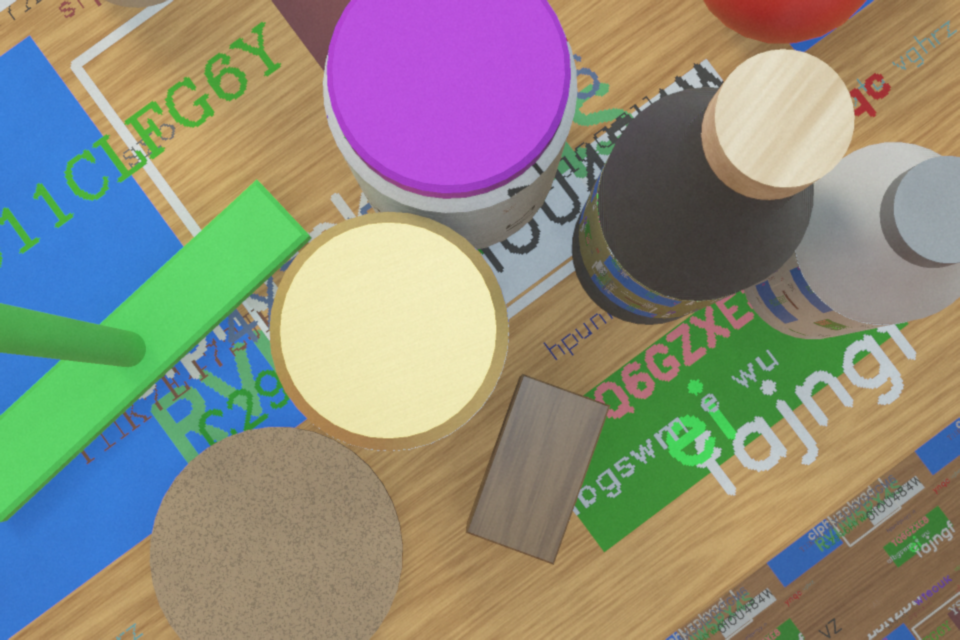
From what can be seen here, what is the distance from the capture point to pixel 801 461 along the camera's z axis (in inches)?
19.90

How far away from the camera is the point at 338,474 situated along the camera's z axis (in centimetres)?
50.1

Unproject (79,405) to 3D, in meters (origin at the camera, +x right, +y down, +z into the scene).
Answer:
(-0.152, 0.032, 0.495)

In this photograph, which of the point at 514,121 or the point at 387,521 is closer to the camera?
the point at 514,121

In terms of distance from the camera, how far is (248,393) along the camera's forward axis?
508mm

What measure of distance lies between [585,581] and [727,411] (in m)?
0.086

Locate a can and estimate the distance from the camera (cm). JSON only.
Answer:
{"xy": [389, 331], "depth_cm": 39.9}

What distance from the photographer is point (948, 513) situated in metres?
1.373

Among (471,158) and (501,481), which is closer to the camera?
(471,158)

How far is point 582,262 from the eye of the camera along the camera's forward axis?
47.5 cm

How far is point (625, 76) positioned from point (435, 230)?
0.151 metres

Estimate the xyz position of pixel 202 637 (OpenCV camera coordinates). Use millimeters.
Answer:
(-106, 121, 497)

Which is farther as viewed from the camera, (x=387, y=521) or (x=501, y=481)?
(x=387, y=521)

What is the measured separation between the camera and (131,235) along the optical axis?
0.512 m

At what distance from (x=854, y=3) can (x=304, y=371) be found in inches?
9.44

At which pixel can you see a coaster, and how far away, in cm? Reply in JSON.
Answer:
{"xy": [276, 541], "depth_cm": 50.0}

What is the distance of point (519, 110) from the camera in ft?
1.264

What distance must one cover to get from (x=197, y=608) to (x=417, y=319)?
173 millimetres

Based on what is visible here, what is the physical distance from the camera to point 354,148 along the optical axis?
15.22 inches
